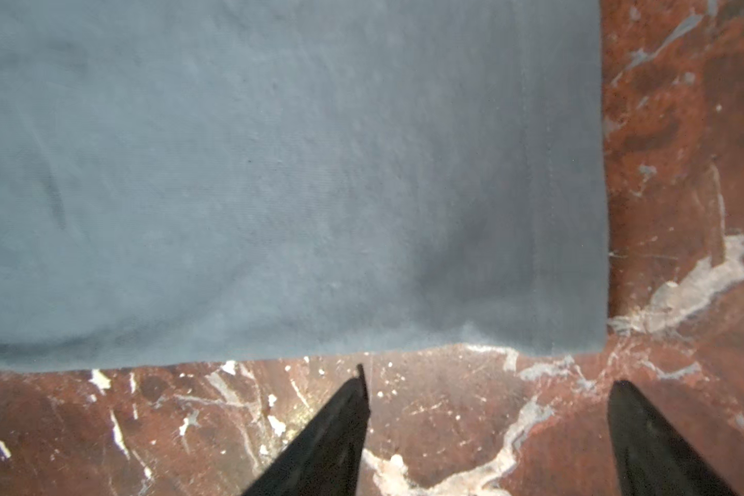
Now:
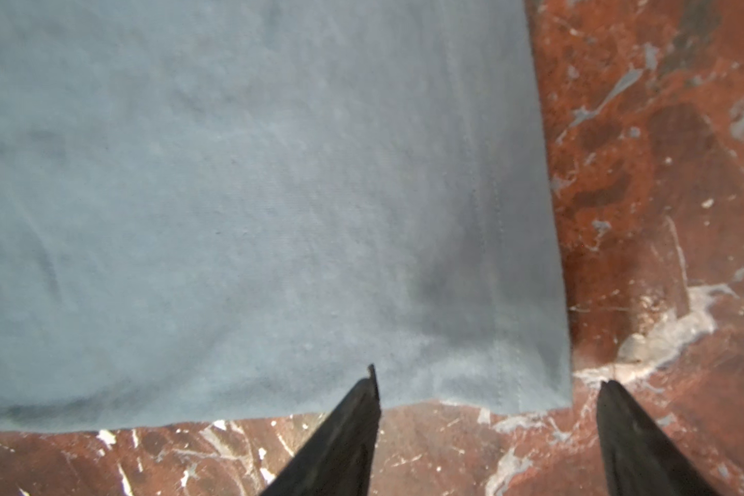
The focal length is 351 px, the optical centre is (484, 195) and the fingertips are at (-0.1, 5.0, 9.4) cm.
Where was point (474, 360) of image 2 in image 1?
[509, 302]
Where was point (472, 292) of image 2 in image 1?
[514, 232]
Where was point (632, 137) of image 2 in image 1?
[686, 83]
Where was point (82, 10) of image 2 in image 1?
out of view
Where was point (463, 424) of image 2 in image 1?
[488, 371]
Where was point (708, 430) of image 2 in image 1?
[730, 380]
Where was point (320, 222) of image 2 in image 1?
[362, 154]
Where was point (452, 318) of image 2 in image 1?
[490, 259]
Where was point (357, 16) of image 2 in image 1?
out of view
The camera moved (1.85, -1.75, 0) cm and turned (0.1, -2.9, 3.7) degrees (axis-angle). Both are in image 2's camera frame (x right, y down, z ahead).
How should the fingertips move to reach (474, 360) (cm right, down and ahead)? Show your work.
In image 1: (509, 302)
Lens distortion: small
With the camera's turn undone = (509, 302) rotated by (-0.1, 2.9, -3.7) degrees = (534, 301)
Shift in x = 534 - 474 = 60 px
Pixels from centre = 534 - 484 = 50 px
Depth = (focal length × move right - pixels from centre × move ahead) / shift = (351 × 1.85 - 50 × 0) / 60 = (649.35 - 0) / 60 = 649.35 / 60 = 10.8 cm
Right of the camera ≈ -0.3 cm
Down from the camera ≈ 4.8 cm
Offset = (right, down, depth) - fingertips = (-0.3, 4.8, 10.8) - (-0.1, 5.0, 9.4) = (-0.2, -0.2, 1.4) cm
Is that point where the fingertips would close? maybe
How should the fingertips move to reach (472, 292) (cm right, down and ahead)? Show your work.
In image 1: (514, 232)
Lens distortion: small
With the camera's turn undone = (514, 232) rotated by (-0.1, 2.9, -3.7) degrees = (534, 230)
Shift in x = 534 - 472 = 62 px
Pixels from centre = 534 - 484 = 50 px
Depth = (focal length × move right - pixels from centre × move ahead) / shift = (351 × 1.85 - 50 × 0) / 62 = (649.35 - 0) / 62 = 649.35 / 62 = 10.5 cm
Right of the camera ≈ -0.3 cm
Down from the camera ≈ 2.7 cm
Offset = (right, down, depth) - fingertips = (-0.3, 2.7, 10.5) - (-0.1, 5.0, 9.4) = (-0.2, -2.3, 1.1) cm
Is that point where the fingertips would close? no
